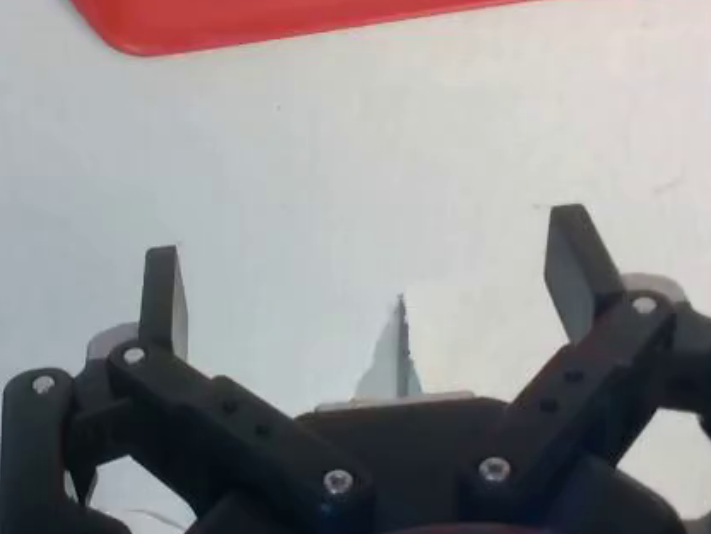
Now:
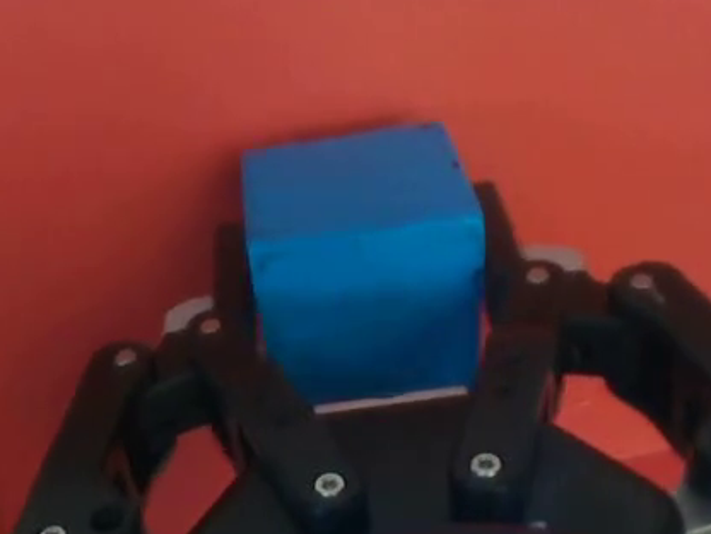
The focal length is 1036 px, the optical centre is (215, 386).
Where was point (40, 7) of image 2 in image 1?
out of view
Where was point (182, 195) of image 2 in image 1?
out of view
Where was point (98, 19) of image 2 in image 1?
out of view
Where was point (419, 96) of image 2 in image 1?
out of view
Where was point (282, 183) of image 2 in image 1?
out of view
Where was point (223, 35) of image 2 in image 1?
out of view
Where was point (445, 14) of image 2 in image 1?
out of view
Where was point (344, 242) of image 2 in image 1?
out of view
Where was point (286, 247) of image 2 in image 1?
out of view
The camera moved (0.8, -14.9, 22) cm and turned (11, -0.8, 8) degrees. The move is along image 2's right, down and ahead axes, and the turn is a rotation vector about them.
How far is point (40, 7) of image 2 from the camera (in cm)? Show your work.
Same point in image 1: out of view, so can't triangulate
Depth by eye ≈ 25.1 cm
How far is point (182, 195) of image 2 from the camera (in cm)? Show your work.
Same point in image 1: out of view, so can't triangulate
Depth by eye ≈ 28.0 cm
